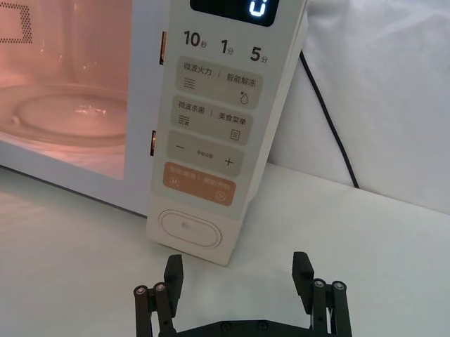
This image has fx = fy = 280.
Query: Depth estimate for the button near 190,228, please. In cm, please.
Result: 24.0
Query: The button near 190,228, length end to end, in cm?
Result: 5.7
